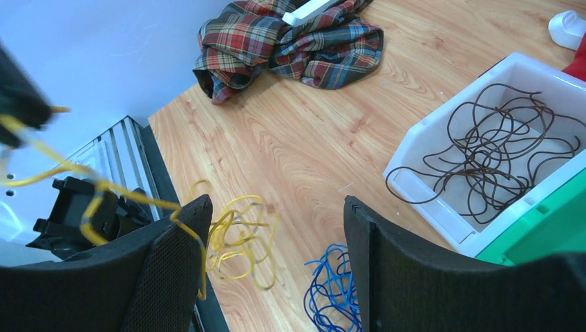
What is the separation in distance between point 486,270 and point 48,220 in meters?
0.382

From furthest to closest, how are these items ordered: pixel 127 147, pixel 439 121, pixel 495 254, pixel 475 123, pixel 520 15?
pixel 127 147
pixel 520 15
pixel 475 123
pixel 439 121
pixel 495 254

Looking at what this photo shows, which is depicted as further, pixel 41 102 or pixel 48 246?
pixel 48 246

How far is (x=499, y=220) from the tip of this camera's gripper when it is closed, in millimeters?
205

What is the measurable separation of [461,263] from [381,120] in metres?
0.370

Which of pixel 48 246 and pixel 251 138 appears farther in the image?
pixel 251 138

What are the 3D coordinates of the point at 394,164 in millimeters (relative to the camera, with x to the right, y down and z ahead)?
(114, 1, 323)

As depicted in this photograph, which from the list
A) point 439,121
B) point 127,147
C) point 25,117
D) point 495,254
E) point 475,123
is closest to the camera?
point 25,117

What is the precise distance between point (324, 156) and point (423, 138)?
0.143m

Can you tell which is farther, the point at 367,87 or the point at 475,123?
the point at 367,87

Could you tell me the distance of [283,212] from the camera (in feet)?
1.289

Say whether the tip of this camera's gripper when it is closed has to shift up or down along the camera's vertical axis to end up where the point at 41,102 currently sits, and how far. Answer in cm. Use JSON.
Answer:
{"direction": "up", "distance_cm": 3.3}

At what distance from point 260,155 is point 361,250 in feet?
1.163

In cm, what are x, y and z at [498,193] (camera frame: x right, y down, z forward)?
(22.2, 3.1, 31.4)

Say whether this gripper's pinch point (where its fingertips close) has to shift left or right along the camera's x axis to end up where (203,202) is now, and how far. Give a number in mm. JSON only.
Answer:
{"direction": "left", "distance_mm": 33}

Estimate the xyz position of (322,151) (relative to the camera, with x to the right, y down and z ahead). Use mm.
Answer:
(45, -17, 420)

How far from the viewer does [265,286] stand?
1.155ft

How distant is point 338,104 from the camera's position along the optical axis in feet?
1.483

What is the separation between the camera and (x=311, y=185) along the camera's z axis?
0.399m

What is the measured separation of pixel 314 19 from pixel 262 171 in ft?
0.820

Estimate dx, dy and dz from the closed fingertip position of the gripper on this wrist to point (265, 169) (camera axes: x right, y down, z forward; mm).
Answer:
(-31, -12, 290)

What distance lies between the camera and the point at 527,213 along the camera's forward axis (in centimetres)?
23.1

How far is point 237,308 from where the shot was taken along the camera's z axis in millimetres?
350

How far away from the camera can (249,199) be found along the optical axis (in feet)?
1.380

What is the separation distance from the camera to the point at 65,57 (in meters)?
0.504

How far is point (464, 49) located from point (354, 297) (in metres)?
0.374

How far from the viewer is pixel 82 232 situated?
319 mm
